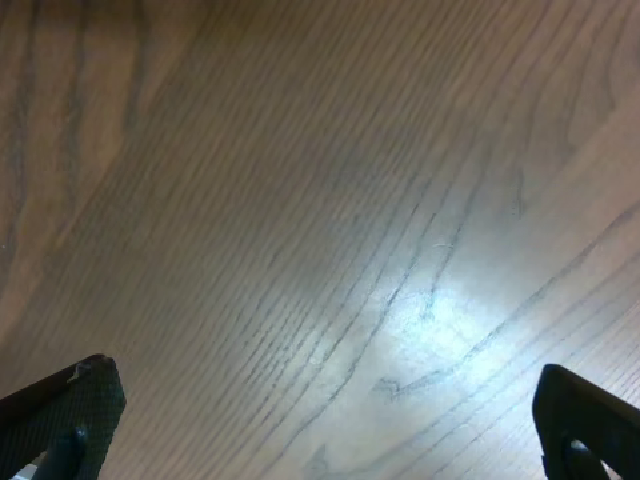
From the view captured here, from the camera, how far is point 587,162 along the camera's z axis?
0.21 m

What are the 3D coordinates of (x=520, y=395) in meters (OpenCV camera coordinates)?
(0.120, 0.093, 0.258)

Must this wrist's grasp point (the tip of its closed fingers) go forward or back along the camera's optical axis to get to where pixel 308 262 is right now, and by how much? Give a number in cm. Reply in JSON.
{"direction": "forward", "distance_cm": 12.3}

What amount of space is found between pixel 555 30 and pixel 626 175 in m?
0.08

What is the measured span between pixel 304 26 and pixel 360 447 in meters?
0.23

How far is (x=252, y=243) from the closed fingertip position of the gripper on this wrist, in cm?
12.6

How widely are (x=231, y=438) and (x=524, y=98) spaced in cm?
23.7

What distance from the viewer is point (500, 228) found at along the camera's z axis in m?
0.22

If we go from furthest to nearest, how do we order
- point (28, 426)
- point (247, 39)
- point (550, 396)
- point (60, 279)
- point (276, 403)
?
point (276, 403), point (60, 279), point (247, 39), point (550, 396), point (28, 426)

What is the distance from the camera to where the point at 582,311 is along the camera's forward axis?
9.55 inches

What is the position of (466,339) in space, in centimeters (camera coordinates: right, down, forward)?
(8.2, 5.5, 24.1)

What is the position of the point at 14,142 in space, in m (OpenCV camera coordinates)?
(-0.134, -0.043, 0.188)

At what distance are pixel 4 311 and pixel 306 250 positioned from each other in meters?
0.15

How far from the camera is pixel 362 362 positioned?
9.42 inches

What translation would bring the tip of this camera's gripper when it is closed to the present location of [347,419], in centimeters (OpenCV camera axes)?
(1.6, 7.0, 15.6)

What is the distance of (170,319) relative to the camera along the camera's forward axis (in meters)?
0.22

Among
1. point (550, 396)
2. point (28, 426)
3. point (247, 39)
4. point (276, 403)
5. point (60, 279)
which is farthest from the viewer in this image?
point (276, 403)

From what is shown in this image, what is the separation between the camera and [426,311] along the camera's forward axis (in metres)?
0.23

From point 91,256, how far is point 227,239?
6.5 cm

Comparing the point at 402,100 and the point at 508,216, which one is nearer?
the point at 402,100

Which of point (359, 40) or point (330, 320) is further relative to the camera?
point (330, 320)

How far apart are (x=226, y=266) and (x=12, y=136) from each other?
0.11 m

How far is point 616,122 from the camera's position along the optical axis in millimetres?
210

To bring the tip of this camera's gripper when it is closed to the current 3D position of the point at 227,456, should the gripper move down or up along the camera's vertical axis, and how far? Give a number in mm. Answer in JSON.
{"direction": "down", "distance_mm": 92}

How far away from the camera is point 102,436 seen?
0.296 feet

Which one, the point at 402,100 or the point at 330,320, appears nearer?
the point at 402,100

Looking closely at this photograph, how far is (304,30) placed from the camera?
18.4 cm
